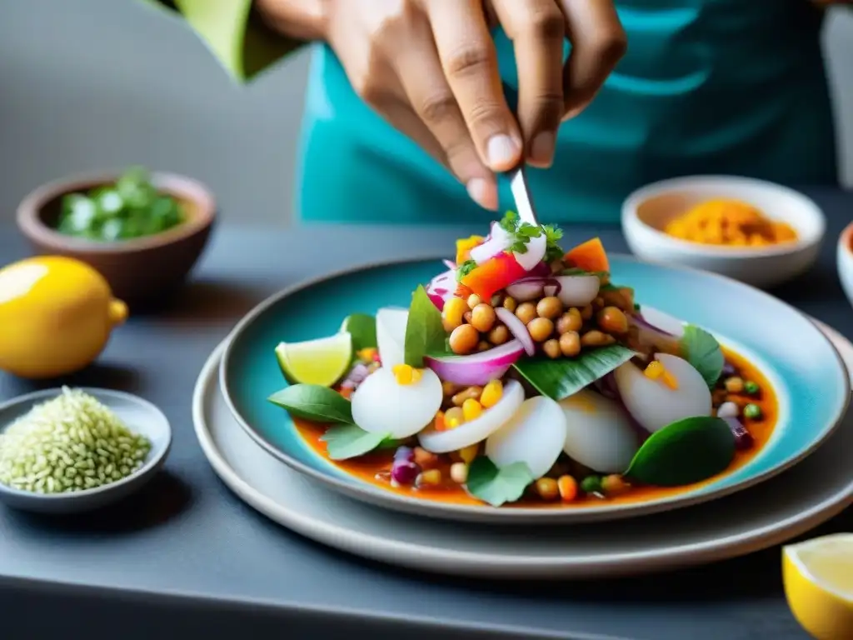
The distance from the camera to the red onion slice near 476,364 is 69.0 cm.
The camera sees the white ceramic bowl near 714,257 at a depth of 84.1 cm.
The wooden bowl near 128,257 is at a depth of 83.4 cm.
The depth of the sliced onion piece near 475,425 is 67.1 cm.
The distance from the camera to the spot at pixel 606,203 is 100.1 cm.
